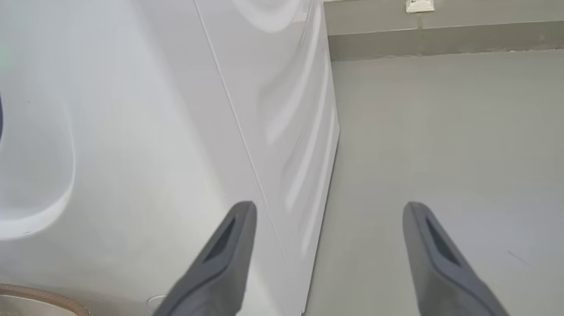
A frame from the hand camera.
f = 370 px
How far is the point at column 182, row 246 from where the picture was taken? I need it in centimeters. approximately 31.7 cm
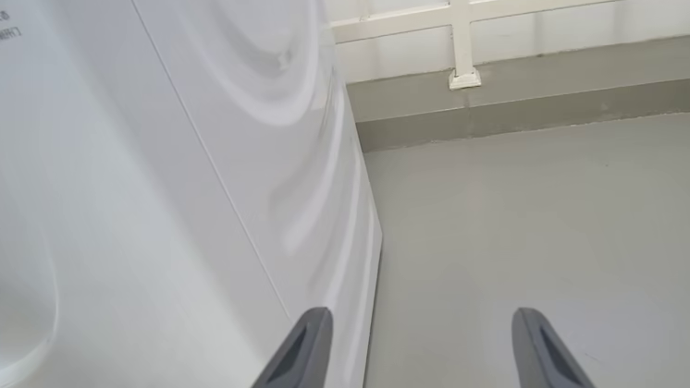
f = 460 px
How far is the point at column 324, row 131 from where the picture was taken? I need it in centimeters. approximately 49.5 cm
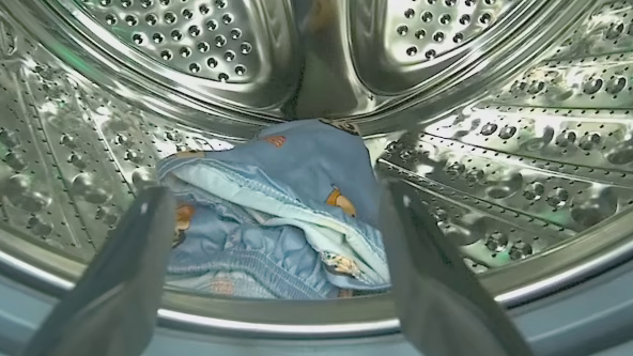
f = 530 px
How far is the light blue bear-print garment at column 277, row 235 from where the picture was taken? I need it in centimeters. approximately 30.0 cm
